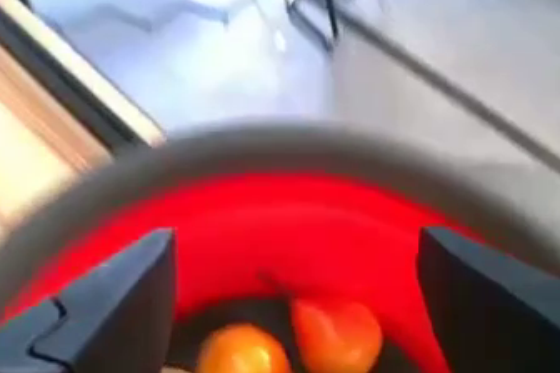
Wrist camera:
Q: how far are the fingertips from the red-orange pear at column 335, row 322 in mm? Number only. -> 91
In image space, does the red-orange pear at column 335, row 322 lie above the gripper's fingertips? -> no
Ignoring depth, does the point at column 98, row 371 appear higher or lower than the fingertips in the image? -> lower
